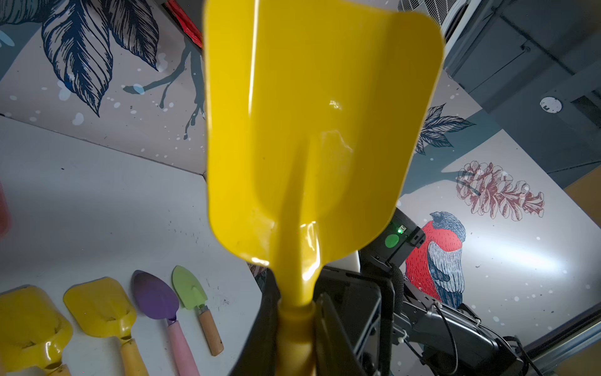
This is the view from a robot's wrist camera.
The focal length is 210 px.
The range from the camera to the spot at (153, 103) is 0.538 m.
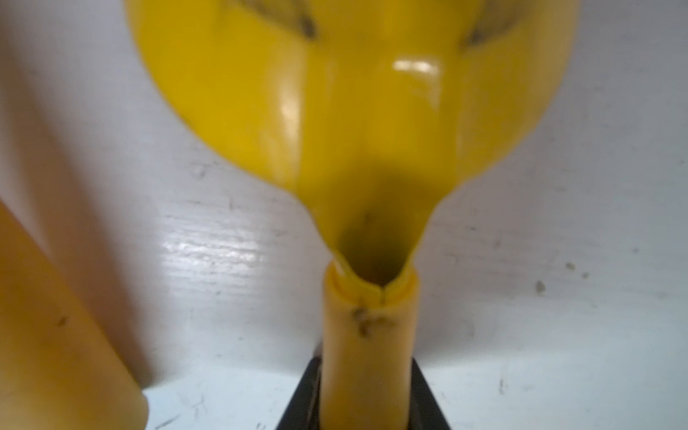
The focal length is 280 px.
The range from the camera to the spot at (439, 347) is 0.095 m.
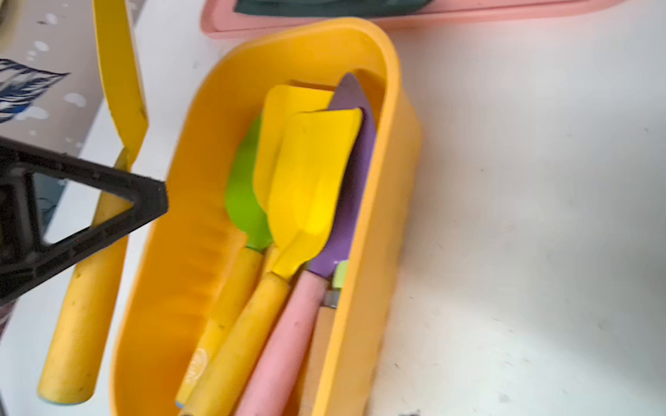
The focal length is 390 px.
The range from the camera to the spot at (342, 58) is 0.239 m.
